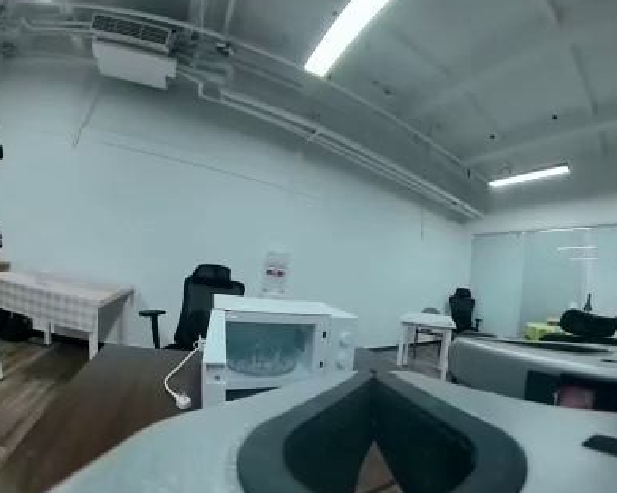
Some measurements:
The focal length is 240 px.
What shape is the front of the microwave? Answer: Roughly rectangular
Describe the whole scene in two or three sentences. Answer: The photo shows a room with white walls, exposed pipes and long ceiling lights. A white microwave with its plug lying beside it is on a dark table, with black office chairs and lighter tables around the room. Parts of a gripper fill the bottom of the view, and there are glass panels at the far right.
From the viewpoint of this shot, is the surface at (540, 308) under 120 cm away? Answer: No.
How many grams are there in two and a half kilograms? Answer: There are 2,500 grams in two and a half kilograms.
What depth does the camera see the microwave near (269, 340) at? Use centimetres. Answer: 78 cm.
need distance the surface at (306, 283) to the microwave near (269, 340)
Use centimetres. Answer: 224 cm.
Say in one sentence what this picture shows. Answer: A white microwave sits on a dark brown table in a white-walled office, seen from just behind a robot's gripper.
